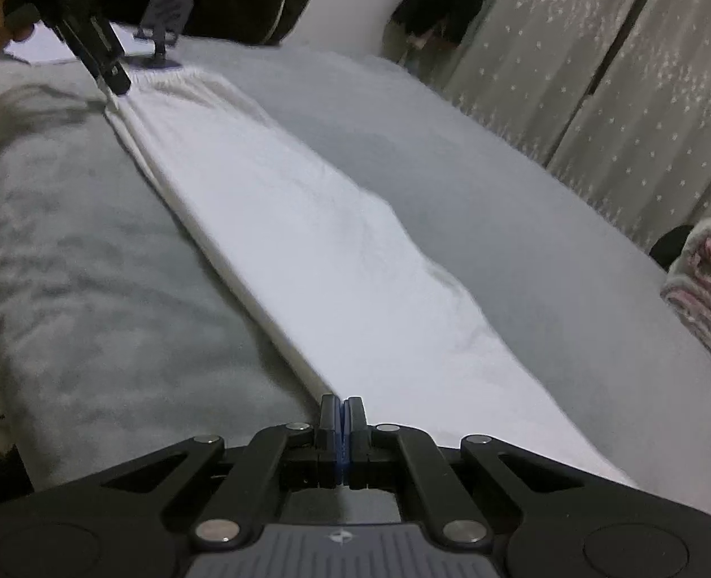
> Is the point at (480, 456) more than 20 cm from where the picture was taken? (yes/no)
No
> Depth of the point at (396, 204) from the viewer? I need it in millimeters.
The camera is separated from the point at (396, 204) by 400 mm.
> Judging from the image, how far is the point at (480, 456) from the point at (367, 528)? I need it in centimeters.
The straight-line distance between the point at (480, 456) and the point at (367, 528) is 3.7 cm.
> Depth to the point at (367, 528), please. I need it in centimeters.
From the lens, the point at (367, 528) is about 5.6 cm away.
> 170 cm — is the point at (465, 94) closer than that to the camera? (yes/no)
No
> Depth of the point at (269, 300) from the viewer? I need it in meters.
The camera sees the point at (269, 300) at a depth of 0.200 m.
